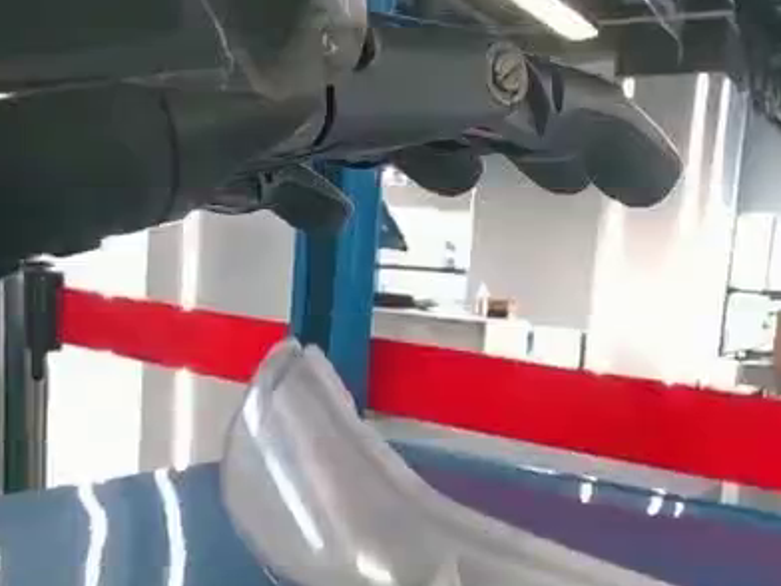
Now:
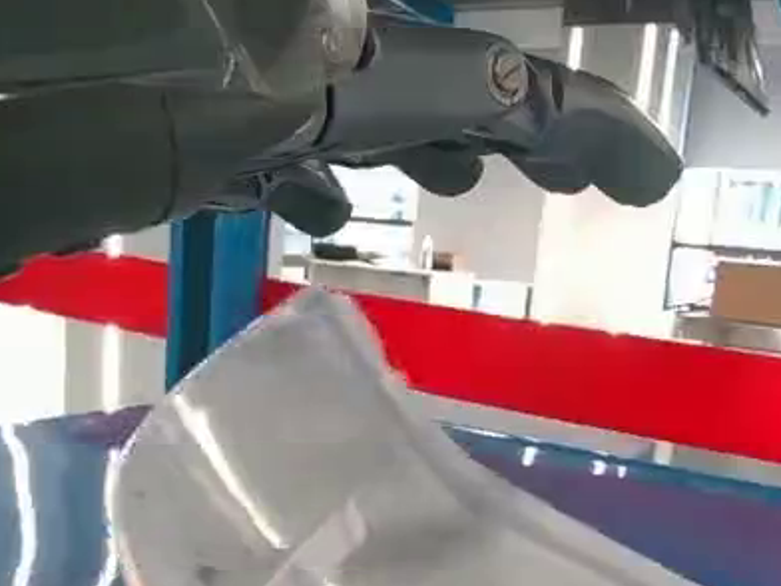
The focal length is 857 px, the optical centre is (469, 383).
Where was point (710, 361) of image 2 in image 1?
[772, 410]
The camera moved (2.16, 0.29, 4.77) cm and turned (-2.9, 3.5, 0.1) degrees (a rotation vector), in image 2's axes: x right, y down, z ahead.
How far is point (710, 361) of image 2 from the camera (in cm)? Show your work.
Match in image 1: (772, 410)
Lens distortion: small
Without the rotation = (772, 410) rotated by (2.9, -3.5, -0.1) degrees = (714, 366)
Shift in y = 366 - 361 = 5 px, too small to triangulate
Estimated depth: about 43.8 cm
